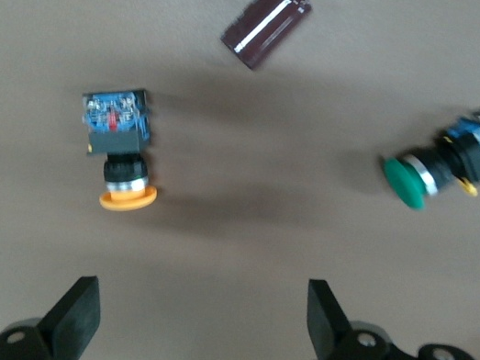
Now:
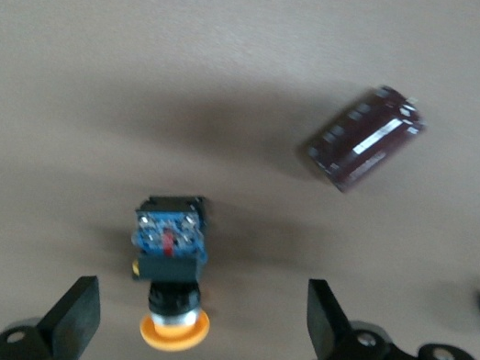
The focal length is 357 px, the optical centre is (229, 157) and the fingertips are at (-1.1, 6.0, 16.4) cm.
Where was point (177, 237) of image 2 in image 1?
[119, 115]
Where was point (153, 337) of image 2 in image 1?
[110, 202]
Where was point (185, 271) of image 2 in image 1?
[128, 142]
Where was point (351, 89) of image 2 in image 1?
out of view
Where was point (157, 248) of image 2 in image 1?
[103, 126]
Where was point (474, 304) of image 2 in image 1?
[378, 167]
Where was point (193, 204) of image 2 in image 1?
[133, 91]
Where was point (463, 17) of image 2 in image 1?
out of view
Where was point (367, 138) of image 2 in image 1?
[264, 19]
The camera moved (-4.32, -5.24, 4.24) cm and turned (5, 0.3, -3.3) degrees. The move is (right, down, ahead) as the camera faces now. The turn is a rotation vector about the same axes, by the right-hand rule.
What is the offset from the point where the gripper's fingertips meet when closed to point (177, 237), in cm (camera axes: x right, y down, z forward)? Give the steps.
Same point in image 1: (119, 115)
Lens distortion: small
Corrected for the turn = (119, 115) rotated by (-5, -0.3, 3.3) degrees = (119, 140)
Parallax in y = 140 − 237 = -97 px
Pixels from centre = 140 − 157 = -17 px
Depth = (focal length × move down − pixels from centre × move ahead) / parallax = (357 × (-5.24) − (-17) × 4.24) / (-97) = (-1870.68 − (-72.08)) / (-97) = -1798.6 / (-97) = 18.5 cm
Right of the camera = (x − centre x) × depth / focal length = (177 − 229) × 18.5 / 357 = -2.7 cm
Down from the camera = (y − centre y) × depth / focal length = (237 − 157) × 18.5 / 357 = 4.1 cm
Offset = (right, down, depth) − fingertips = (-2.7, 4.1, 18.5) − (-1.1, 6.0, 16.4) = (-1.6, -1.9, 2.1) cm
Would closing now pinch that exact spot? no
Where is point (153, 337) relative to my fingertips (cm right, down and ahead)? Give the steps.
Same point in image 1: (110, 202)
Lens distortion: small
Corrected for the turn = (110, 202) rotated by (-5, -0.3, 3.3) degrees = (103, 227)
Parallax in y = 227 − 337 = -110 px
Pixels from centre = 227 − 157 = 70 px
Depth = (focal length × move down − pixels from centre × move ahead) / parallax = (357 × (-5.24) − 70 × 4.24) / (-110) = (-1870.68 − 296.8) / (-110) = -2167.48 / (-110) = 19.7 cm
Right of the camera = (x − centre x) × depth / focal length = (153 − 229) × 19.7 / 357 = -4.2 cm
Down from the camera = (y − centre y) × depth / focal length = (337 − 157) × 19.7 / 357 = 9.9 cm
Offset = (right, down, depth) − fingertips = (-4.2, 9.9, 19.7) − (-1.1, 6.0, 16.4) = (-3.1, 3.9, 3.3) cm
Would closing now pinch that exact spot? no
